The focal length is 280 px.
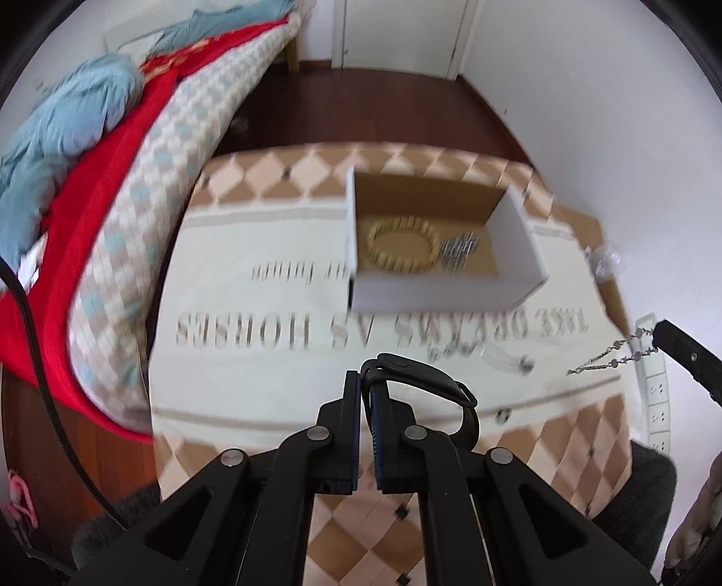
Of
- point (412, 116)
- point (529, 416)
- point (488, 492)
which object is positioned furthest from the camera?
point (412, 116)

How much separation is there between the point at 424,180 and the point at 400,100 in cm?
147.4

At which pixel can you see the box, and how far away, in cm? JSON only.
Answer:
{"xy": [432, 289], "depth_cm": 22.1}

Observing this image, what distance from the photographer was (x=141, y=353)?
269mm

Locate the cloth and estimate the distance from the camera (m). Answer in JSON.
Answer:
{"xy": [252, 361], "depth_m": 0.234}

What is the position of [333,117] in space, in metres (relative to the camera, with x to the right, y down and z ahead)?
(-0.148, -0.928, 1.129)

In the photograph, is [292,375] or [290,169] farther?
[290,169]

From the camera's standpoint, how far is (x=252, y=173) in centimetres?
32.6

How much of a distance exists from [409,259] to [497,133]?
1526 mm

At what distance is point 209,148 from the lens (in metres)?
0.42

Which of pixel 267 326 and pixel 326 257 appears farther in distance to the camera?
pixel 326 257

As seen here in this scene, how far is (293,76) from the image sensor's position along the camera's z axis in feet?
4.46

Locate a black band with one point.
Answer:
[419, 374]

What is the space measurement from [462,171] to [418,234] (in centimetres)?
16.0

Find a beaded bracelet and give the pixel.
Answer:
(401, 246)

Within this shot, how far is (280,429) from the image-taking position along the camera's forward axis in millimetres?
213

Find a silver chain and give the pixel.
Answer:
[608, 359]

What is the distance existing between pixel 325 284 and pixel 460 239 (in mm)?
165

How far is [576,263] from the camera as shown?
31.8cm

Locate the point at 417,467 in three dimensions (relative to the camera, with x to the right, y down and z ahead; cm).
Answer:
(1.5, 4.4, 6.6)

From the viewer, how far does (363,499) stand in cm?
19.4

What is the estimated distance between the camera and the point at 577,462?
209mm
